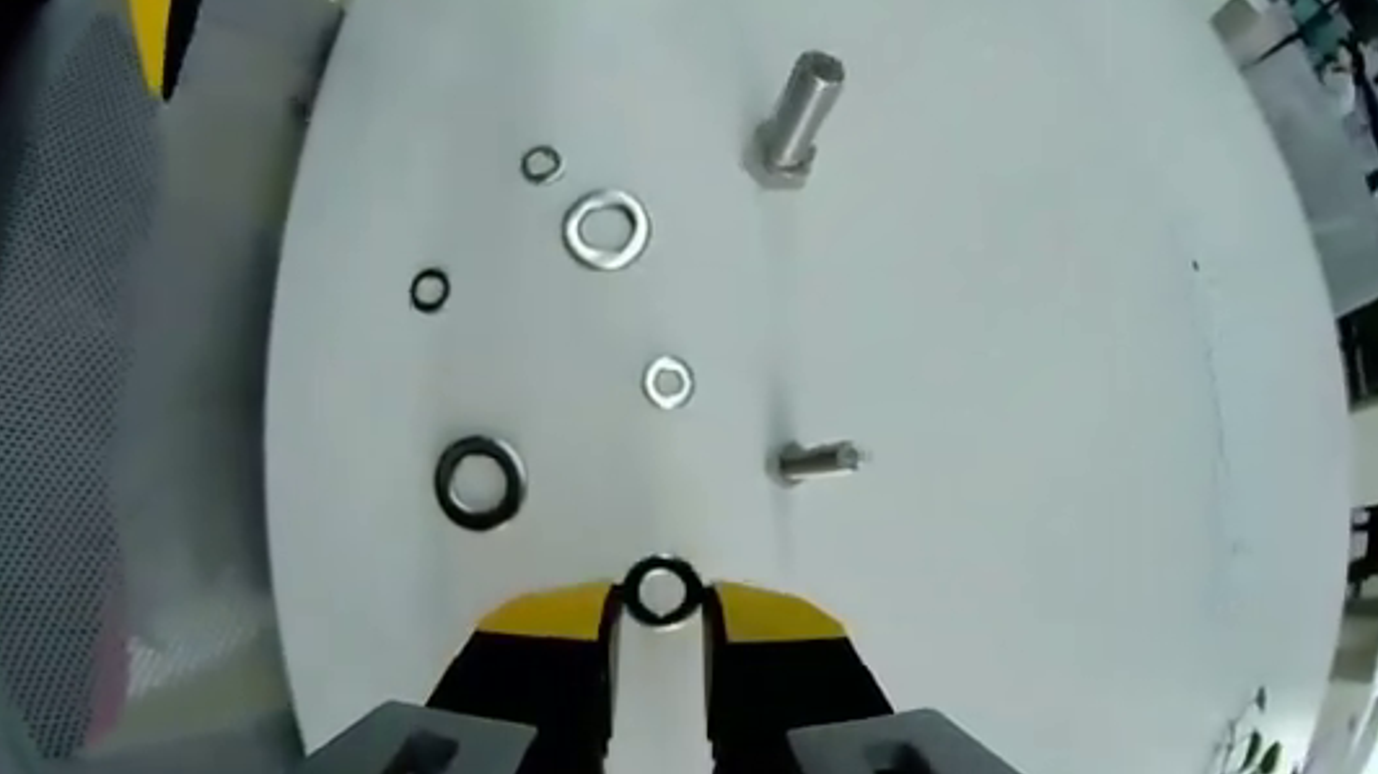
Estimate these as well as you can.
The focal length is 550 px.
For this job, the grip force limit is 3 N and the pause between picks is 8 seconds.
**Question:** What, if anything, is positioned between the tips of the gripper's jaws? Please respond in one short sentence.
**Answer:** A dark ring resembling a washer is between the tips of the jaws.

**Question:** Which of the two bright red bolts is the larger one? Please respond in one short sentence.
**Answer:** The bolts are silver-coloured rather than red, and the larger one is the one nearer the top of the photo.

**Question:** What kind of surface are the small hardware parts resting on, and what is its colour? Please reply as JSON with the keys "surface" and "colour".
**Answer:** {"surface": "tabletop", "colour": "white"}

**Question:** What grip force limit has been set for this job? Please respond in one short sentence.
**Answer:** The grip force limit is 3 N.

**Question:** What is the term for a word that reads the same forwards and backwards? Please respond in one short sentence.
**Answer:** Such a word is called a palindrome.

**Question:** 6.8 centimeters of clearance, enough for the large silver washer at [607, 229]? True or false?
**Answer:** True

